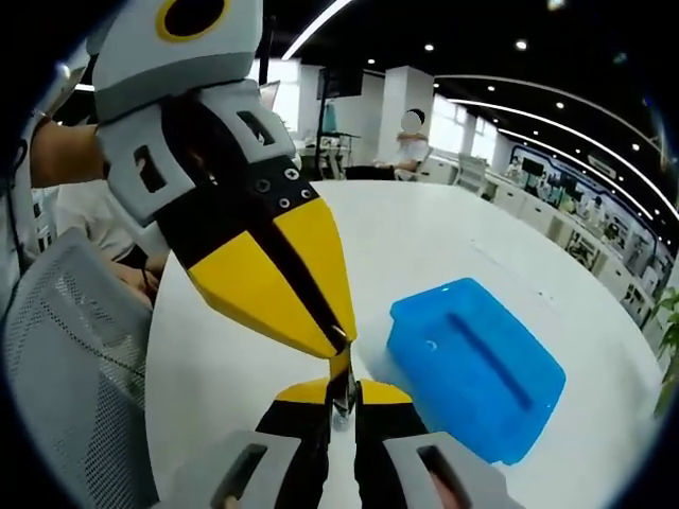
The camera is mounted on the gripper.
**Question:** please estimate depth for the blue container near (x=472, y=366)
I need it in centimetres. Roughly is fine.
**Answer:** 19

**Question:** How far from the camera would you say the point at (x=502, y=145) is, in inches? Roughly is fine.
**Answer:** 161

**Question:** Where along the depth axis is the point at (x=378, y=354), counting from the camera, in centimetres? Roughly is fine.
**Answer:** 20

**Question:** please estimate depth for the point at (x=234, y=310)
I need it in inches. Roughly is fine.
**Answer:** 2

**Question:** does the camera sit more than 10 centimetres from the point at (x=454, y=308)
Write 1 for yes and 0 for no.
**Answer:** 1

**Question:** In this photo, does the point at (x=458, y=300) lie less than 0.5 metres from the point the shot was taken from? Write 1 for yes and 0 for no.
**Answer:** 1

